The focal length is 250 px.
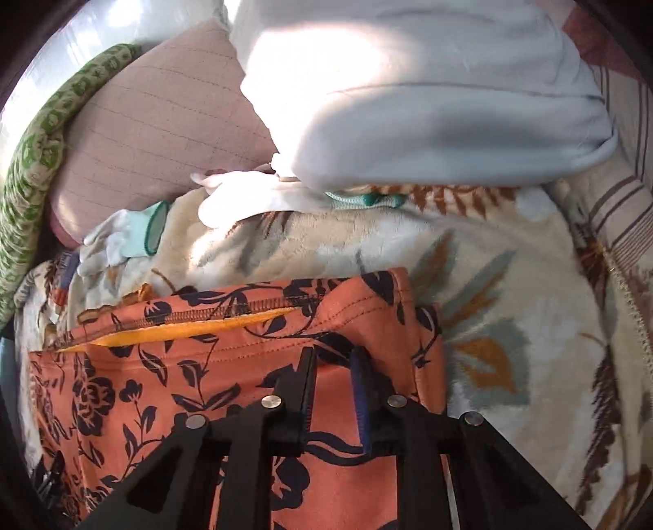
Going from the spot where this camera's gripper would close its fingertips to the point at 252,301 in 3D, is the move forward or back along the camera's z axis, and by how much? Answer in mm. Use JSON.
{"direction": "forward", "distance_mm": 22}

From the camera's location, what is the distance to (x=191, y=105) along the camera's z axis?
17.6 centimetres

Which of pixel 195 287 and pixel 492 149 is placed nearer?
pixel 492 149

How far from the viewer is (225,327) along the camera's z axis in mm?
147

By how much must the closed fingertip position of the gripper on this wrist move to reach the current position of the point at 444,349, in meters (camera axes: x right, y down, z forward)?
(0.066, 0.000, 0.006)

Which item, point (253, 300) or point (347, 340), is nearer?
point (347, 340)

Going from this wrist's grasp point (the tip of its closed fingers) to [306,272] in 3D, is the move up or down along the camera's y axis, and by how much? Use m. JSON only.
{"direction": "up", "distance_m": 0.047}

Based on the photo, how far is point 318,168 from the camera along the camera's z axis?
0.115m

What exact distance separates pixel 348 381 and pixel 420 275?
0.084 metres

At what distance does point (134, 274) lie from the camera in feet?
0.666

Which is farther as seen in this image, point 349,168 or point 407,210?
point 407,210

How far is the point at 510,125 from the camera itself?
3.77 inches

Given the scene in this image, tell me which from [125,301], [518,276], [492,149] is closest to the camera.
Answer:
[492,149]

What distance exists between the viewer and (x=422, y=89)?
0.289 ft

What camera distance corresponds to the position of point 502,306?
133 mm

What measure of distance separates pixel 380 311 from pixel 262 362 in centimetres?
7.0

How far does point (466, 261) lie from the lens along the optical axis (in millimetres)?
148

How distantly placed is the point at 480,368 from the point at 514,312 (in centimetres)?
4.5

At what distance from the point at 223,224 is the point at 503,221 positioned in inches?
8.91

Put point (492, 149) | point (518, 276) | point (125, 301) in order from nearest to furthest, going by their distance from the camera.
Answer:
point (492, 149)
point (518, 276)
point (125, 301)

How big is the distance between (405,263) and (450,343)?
0.199 ft

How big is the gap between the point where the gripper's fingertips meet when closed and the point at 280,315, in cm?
3.9

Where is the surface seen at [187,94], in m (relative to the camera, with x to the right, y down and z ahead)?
(-0.148, -0.199, 0.169)

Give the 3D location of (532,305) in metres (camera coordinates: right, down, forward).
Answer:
(0.137, 0.012, 0.130)

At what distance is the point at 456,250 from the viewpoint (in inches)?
6.03

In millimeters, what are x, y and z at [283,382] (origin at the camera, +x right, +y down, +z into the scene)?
(-18, 36, 89)
